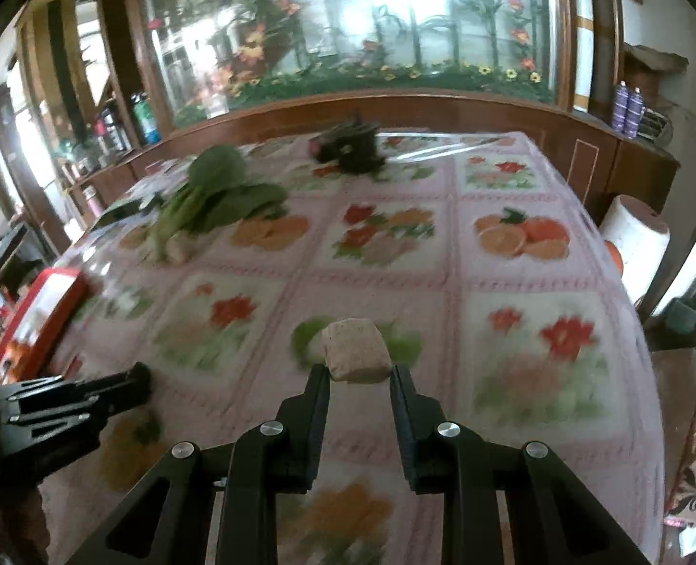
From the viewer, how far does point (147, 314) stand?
0.229 metres

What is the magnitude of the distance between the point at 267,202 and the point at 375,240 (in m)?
0.149

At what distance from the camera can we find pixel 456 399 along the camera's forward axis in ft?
0.469

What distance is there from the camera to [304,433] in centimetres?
7.2

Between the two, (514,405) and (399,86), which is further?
(399,86)

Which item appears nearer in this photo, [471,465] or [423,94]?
[471,465]

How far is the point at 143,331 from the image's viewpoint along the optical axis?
0.705 feet

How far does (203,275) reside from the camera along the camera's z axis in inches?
10.07

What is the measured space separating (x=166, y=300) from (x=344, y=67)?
43.77 inches

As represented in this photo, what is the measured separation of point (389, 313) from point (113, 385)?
0.207 metres

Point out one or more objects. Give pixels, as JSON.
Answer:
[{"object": "tray", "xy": [46, 313]}, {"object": "white roll", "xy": [635, 246]}]

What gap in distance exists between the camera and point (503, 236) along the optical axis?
223 mm

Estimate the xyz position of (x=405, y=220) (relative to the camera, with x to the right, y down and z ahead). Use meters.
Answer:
(0.053, -0.058, 0.268)

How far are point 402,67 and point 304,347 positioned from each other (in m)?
1.129

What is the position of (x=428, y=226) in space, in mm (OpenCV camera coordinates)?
(72, -51, 255)

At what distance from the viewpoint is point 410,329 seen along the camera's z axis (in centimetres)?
18.3

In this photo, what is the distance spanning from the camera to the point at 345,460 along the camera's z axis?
0.132 metres

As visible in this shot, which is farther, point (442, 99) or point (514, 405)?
point (442, 99)
